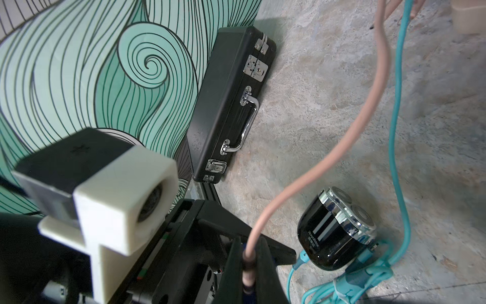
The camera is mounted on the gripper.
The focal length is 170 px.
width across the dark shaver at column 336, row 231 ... 6.8 centimetres
